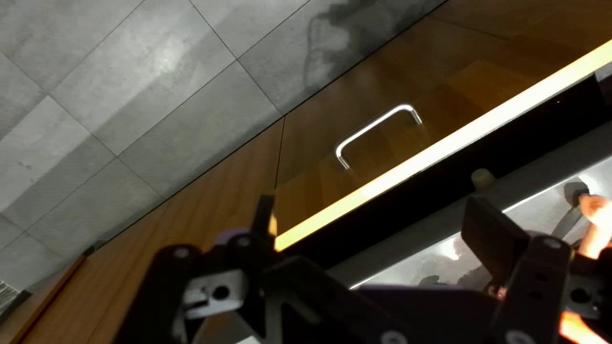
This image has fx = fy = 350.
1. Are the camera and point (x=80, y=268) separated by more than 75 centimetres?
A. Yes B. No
A
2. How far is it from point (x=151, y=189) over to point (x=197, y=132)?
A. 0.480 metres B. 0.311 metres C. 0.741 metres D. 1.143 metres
B
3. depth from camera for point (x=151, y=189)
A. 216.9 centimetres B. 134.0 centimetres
B
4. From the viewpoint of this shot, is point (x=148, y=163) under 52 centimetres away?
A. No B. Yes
A
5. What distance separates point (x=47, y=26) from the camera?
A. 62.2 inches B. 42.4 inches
B
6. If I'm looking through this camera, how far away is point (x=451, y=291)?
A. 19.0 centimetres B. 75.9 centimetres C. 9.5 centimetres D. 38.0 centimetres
C
